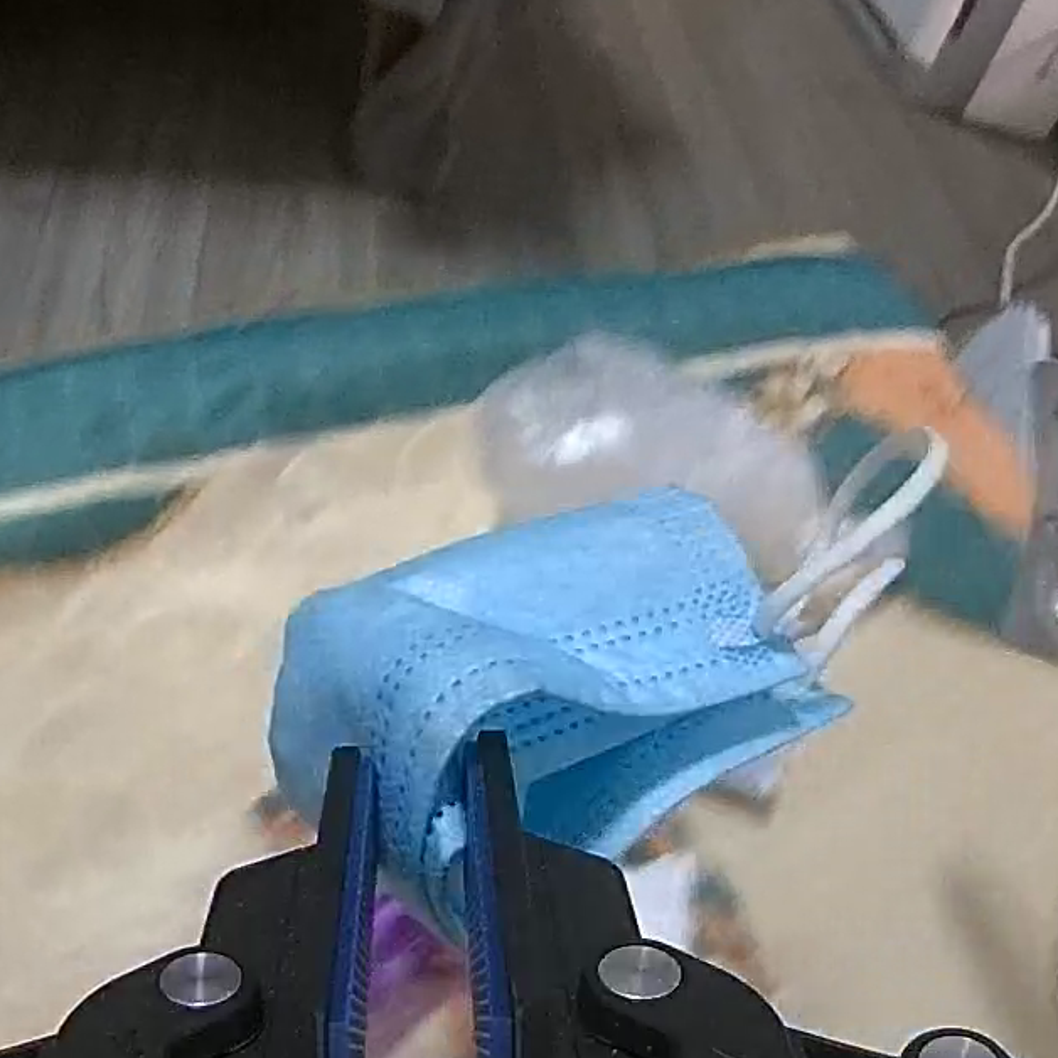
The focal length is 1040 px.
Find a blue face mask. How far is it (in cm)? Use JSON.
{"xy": [614, 635], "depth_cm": 13.2}
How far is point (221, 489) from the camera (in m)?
0.299
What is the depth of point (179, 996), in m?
0.072
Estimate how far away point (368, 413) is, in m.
0.318
